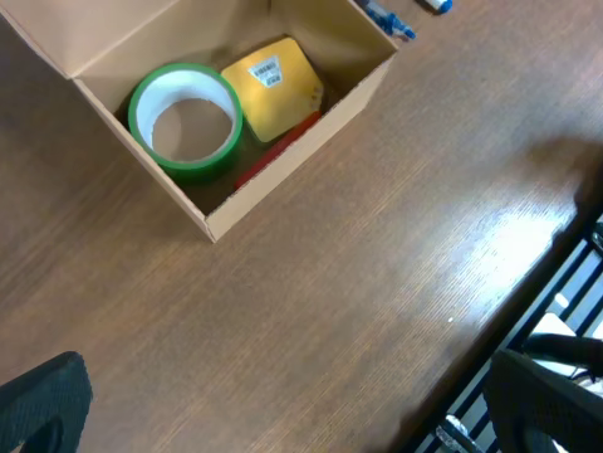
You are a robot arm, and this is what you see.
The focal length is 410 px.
The alignment correction needed for the green tape roll in the gripper's frame is 9 cm to the left and 3 cm up.
Only counting the approach direction, the green tape roll is forward of the fingertip plane by 29 cm.
